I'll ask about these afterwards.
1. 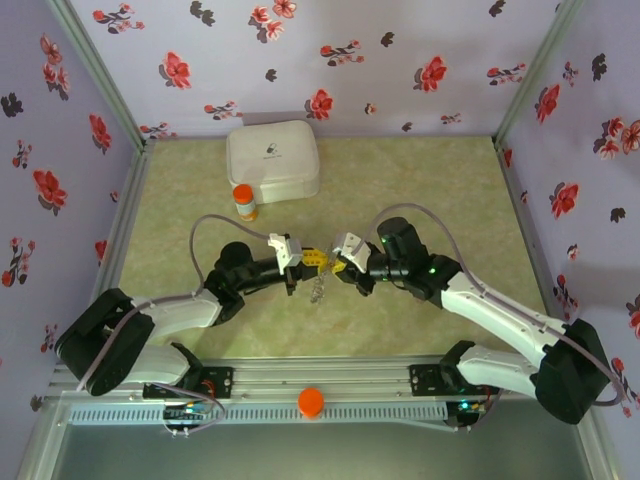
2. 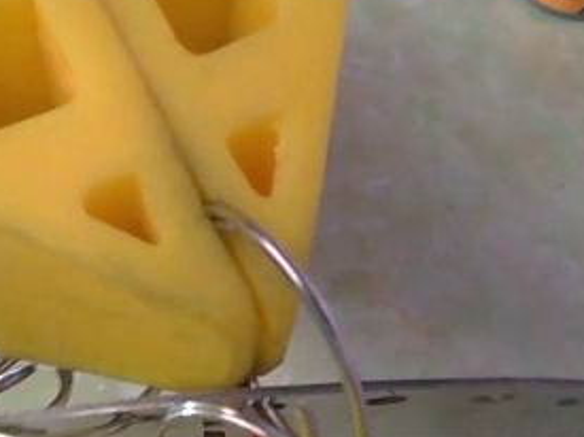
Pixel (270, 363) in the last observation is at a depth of 0.069 m.
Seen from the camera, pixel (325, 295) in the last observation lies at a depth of 0.303 m.
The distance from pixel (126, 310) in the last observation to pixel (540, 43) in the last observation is 0.357 m.
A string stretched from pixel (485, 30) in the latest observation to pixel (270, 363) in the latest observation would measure 0.345 m.
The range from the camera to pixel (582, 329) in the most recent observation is 0.306 m.
